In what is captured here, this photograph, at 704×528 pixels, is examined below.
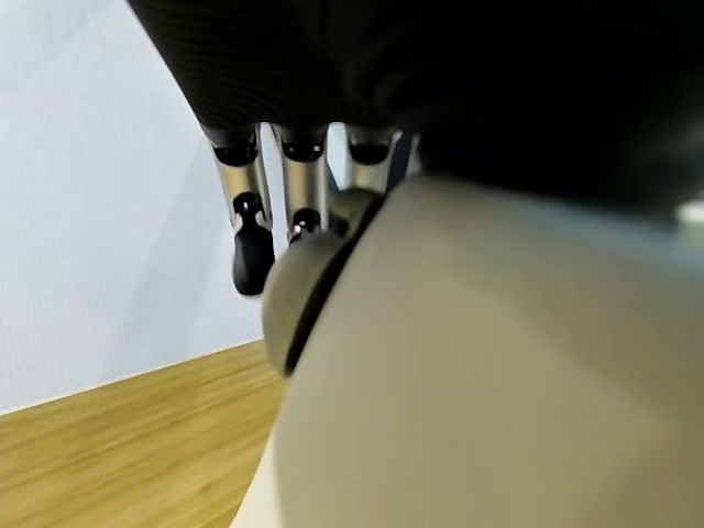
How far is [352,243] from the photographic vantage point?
7.0 centimetres

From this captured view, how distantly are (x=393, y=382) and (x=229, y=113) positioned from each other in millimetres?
56

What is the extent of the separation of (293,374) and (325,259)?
0.03 m

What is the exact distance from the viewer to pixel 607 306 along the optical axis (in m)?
0.05

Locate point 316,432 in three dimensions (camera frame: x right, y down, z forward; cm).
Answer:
(-0.8, 2.6, 6.1)

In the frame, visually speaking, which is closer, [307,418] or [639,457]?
[639,457]

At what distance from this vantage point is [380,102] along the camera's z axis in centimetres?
4.8

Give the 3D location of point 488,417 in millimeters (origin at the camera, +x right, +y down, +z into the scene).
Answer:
(17, 18, 47)

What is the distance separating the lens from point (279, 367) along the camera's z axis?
0.234 ft

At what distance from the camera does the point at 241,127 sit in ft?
0.23

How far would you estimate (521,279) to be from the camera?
50 mm

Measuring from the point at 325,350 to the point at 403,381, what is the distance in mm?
18

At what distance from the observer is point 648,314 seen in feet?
0.15

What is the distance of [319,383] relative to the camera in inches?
2.47

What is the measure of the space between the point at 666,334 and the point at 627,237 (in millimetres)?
14

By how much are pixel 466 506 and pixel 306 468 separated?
1.13 inches

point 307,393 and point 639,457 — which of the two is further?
point 307,393

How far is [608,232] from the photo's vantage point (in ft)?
0.16

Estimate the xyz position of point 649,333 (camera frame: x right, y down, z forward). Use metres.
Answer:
(0.038, 0.006, 0.046)
